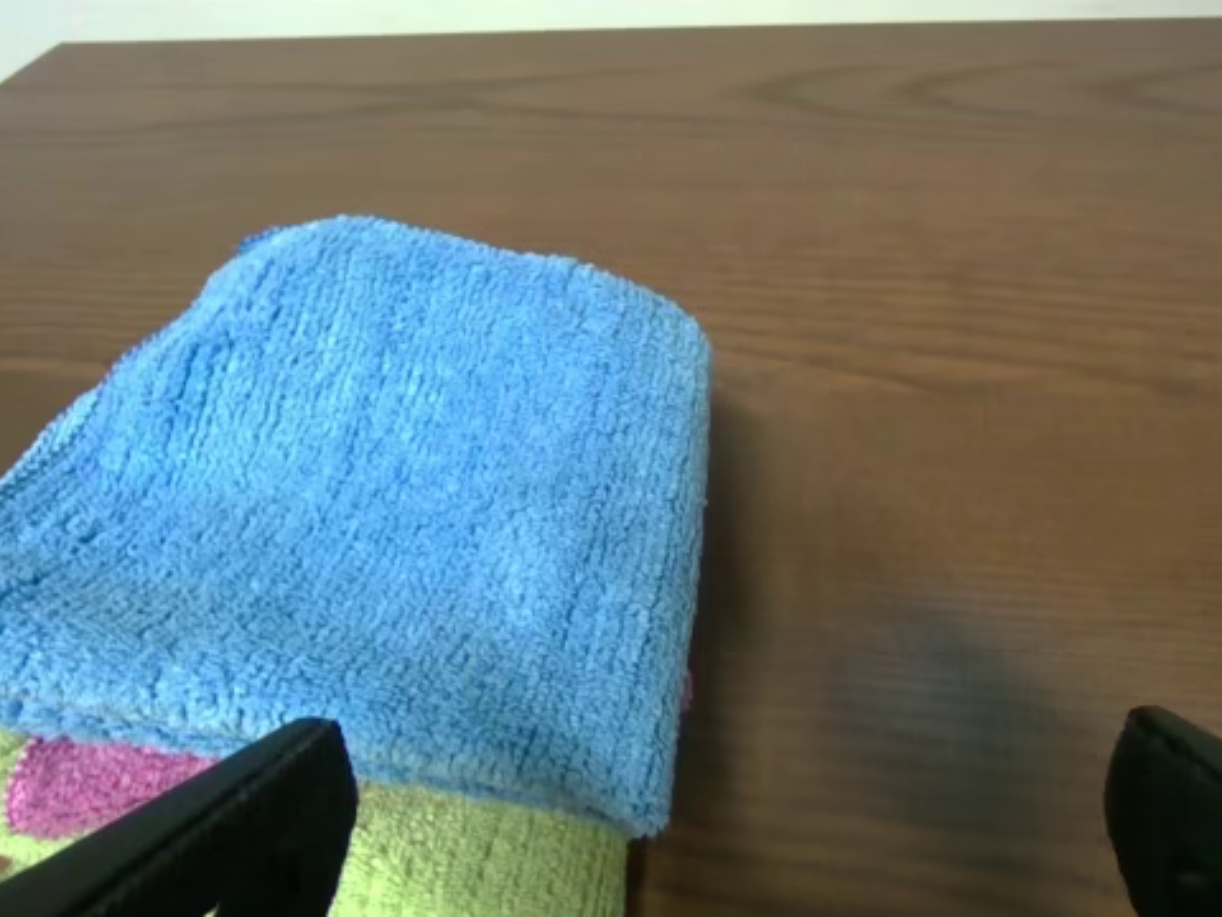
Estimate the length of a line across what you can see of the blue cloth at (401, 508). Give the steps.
True span ≈ 13.3 cm
Endpoints: (35, 448), (696, 557)
Span in pixels = √((696 − 35)² + (557 − 448)²) = 670 px
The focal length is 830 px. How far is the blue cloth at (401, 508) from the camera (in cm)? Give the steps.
Depth = focal length × true span / span in pixels = 830 × 13.3 / 670 = 16.5 cm
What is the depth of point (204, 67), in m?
0.556
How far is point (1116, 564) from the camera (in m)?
0.252
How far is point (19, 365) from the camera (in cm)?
34.9
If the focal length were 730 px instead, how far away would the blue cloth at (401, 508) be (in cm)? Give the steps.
Depth = focal length × true span / span in pixels = 730 × 13.3 / 670 = 14.5 cm
